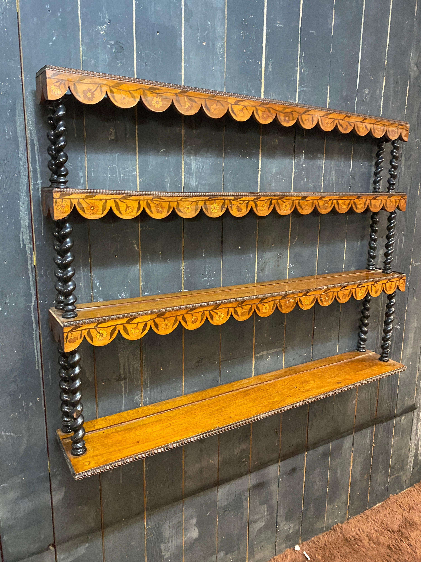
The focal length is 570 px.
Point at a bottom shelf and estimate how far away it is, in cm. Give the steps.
Position in the image: (216, 410)
Edges: (65, 455), (402, 365)
Size in the image = √((402 - 65)² + (455 - 365)²) = 349 px
Physical size ≈ 102.3 cm
Depth = focal length × physical size / size in the image = 570 × 102.3 / 349 = 167.1 cm
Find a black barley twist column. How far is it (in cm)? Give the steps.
Position in the image: (66, 284)
Edges: (55, 101), (77, 455)
Size in the image = √((77 - 55)² + (455 - 101)²) = 355 px
Physical size ≈ 87.4 cm
Depth = focal length × physical size / size in the image = 570 × 87.4 / 355 = 140.3 cm
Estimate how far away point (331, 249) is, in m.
2.01
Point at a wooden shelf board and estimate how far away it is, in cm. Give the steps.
Position in the image: (207, 102)
Edges: (36, 80), (406, 130)
Size in the image = √((406 - 36)² + (130 - 80)²) = 373 px
Physical size ≈ 95.8 cm
Depth = focal length × physical size / size in the image = 570 × 95.8 / 373 = 146.4 cm
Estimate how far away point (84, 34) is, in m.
1.45
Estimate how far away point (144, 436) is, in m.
1.54
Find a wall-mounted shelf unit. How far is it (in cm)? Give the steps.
Position in the image: (207, 302)
Edges: (118, 465), (286, 103)
Size in the image = √((286 - 118)² + (465 - 103)²) = 399 px
Physical size ≈ 109.0 cm
Depth = focal length × physical size / size in the image = 570 × 109.0 / 399 = 155.7 cm
